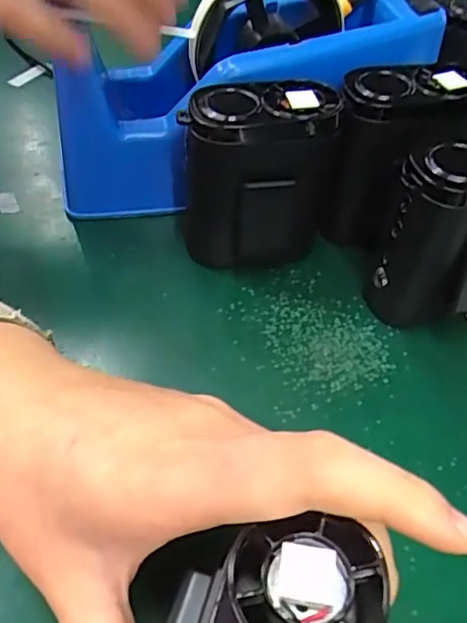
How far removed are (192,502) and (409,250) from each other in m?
0.17

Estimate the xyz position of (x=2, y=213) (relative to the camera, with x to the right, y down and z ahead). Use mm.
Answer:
(-128, -54, 320)

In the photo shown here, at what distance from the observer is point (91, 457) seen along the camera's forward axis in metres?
0.14

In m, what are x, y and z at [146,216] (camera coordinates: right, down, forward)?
(-0.049, -0.053, 0.326)

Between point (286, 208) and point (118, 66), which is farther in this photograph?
point (118, 66)

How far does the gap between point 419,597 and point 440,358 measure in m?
0.11

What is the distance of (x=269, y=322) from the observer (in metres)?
0.28

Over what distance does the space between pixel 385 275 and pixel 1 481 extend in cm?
18.9

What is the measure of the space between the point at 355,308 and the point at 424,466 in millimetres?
86

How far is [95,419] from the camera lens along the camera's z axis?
15.6 centimetres

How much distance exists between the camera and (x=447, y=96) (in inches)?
10.65

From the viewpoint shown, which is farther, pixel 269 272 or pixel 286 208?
pixel 269 272

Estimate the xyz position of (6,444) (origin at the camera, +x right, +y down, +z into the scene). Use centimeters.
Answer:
(-6.2, 3.6, 15.6)

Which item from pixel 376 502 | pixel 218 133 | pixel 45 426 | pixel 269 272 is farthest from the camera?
pixel 269 272

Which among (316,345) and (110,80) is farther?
(110,80)

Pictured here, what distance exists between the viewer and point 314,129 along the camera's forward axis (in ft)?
0.83

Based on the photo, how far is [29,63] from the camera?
1.371 ft

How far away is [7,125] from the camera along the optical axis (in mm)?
459

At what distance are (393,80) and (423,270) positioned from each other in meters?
0.09

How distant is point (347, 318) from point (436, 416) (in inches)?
2.46

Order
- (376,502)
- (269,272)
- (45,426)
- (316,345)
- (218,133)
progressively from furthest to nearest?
(269,272)
(316,345)
(218,133)
(45,426)
(376,502)

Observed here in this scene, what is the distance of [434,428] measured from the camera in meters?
0.25

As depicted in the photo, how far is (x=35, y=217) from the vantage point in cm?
32.1
